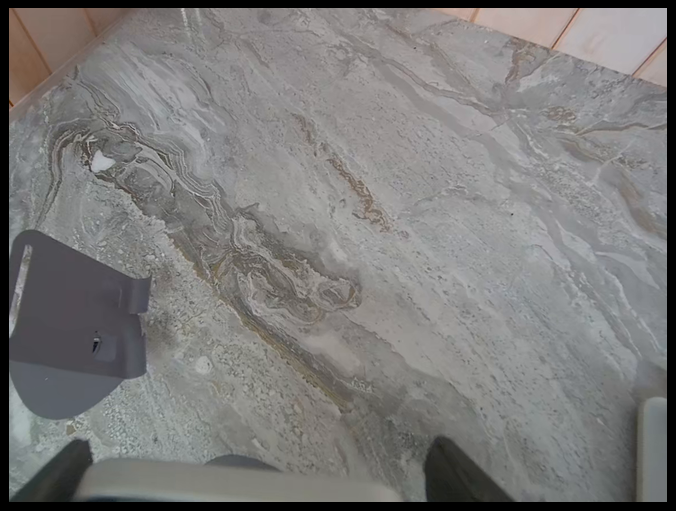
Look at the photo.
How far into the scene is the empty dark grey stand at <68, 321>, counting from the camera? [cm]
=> Roughly 17.0 centimetres.
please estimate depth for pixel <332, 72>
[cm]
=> Roughly 34.6 centimetres.
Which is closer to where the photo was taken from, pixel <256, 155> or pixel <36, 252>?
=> Pixel <36, 252>.
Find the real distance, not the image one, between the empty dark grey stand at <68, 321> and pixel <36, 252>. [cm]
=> Roughly 3.6 centimetres.
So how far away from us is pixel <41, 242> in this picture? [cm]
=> Roughly 16.1 centimetres.
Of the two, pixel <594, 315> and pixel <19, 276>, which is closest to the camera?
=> Pixel <19, 276>.
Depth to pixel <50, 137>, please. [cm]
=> Roughly 28.2 centimetres.
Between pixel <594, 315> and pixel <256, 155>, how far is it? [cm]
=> Roughly 24.8 centimetres.
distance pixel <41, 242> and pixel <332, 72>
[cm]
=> Roughly 27.4 centimetres.
